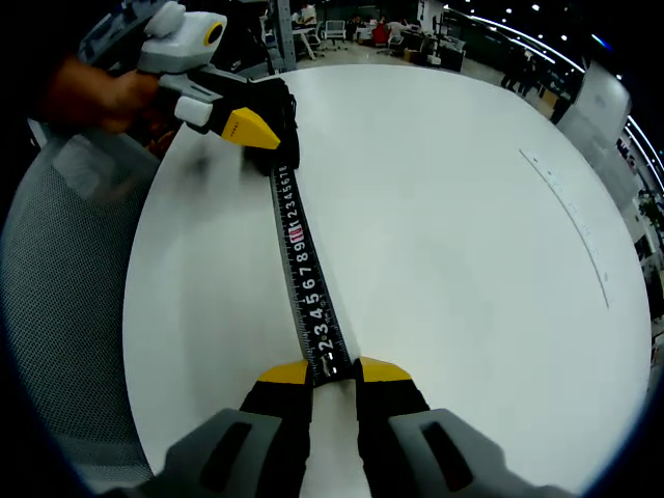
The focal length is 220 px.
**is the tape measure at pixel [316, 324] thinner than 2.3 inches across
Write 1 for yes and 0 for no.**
1

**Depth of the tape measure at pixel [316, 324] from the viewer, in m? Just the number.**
0.13

